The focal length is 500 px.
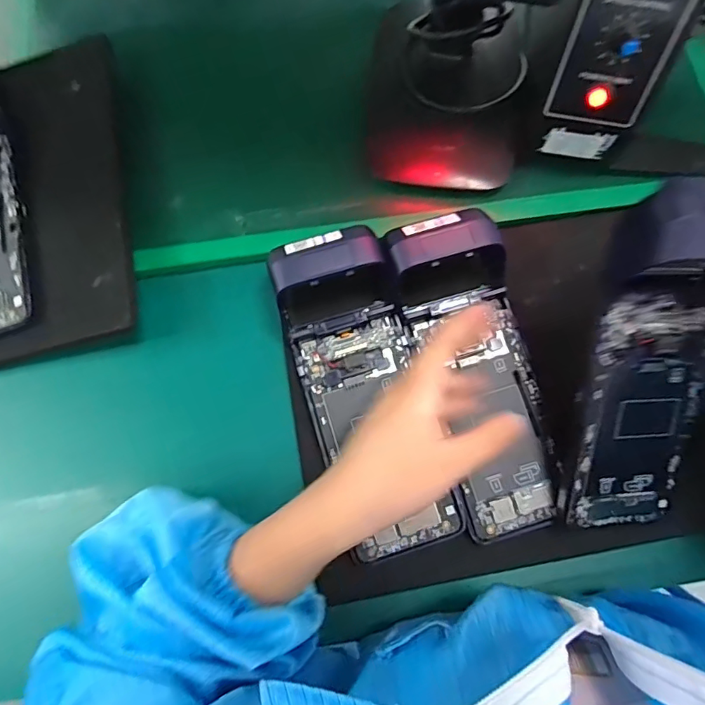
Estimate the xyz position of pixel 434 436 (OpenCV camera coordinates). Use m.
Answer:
(0.042, 0.042, 0.256)

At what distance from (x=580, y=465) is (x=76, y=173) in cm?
40.9

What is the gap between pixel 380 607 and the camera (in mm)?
382

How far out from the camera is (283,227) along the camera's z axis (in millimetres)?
398

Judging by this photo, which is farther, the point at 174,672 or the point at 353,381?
the point at 353,381

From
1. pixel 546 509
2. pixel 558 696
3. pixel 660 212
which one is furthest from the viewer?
pixel 546 509

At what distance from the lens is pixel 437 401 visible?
0.856ft

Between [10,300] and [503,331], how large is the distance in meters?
0.352

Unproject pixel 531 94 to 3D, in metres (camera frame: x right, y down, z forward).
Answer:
(0.139, -0.200, 0.377)

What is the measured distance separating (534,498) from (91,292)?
339mm

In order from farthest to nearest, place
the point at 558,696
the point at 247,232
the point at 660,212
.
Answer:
1. the point at 247,232
2. the point at 660,212
3. the point at 558,696

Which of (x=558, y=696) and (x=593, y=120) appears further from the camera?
(x=593, y=120)

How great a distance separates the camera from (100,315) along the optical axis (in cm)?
35.8

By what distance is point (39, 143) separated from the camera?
1.252 ft

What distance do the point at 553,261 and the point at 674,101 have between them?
0.232 metres

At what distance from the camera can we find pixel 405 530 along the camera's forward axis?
1.113 feet

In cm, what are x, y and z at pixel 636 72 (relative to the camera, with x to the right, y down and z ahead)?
(18.5, -18.3, 31.5)

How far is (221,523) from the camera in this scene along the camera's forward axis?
30.6cm

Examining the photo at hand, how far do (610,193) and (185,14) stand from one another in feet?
1.355

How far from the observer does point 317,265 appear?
13.50 inches

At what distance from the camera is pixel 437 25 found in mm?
360

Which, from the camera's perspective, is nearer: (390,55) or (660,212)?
(660,212)

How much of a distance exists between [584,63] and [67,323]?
395 millimetres
